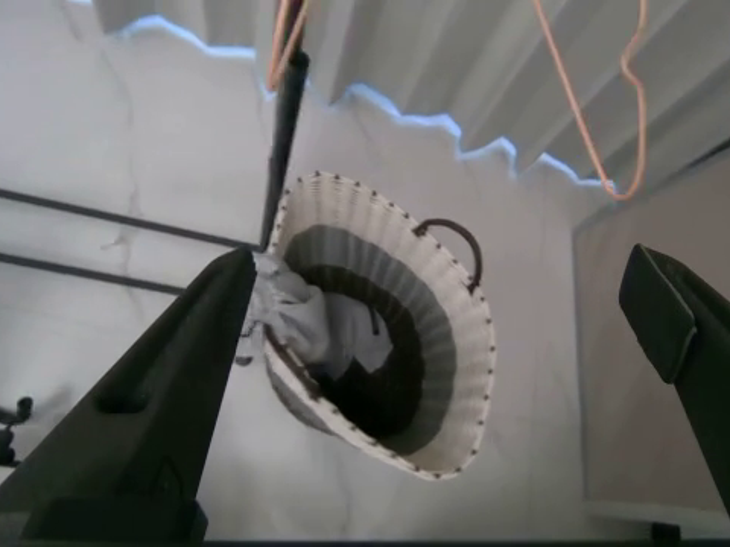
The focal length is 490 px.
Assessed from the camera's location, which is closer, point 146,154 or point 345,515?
point 345,515

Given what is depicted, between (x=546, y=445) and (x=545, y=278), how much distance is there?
1.541 feet

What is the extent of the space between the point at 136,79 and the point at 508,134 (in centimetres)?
102.7

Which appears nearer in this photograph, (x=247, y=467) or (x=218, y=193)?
(x=247, y=467)

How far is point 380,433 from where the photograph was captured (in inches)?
40.96

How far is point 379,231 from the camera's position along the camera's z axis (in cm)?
91.4

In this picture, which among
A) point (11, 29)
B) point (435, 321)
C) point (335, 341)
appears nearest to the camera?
point (435, 321)

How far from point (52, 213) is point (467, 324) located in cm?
95.7

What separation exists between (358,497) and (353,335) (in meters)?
0.363

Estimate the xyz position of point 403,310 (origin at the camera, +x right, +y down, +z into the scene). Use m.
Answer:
(0.087, 0.083, 1.092)

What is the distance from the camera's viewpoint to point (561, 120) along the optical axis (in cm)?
128.5

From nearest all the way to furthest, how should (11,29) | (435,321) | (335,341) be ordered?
(435,321)
(335,341)
(11,29)

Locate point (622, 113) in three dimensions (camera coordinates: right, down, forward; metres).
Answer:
(0.673, -0.419, 1.233)

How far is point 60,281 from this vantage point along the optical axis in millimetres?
1111

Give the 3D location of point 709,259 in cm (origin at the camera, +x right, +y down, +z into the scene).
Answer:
(77.6, -3.3, 104.7)

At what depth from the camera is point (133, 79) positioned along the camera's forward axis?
131.5cm

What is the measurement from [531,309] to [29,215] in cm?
125.8

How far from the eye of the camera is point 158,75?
1338 mm

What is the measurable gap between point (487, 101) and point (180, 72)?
83.1cm

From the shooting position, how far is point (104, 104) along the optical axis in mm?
1276

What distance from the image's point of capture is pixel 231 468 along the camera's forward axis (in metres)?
1.065

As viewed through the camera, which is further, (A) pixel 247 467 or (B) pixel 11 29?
(B) pixel 11 29

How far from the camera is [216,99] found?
1357 mm
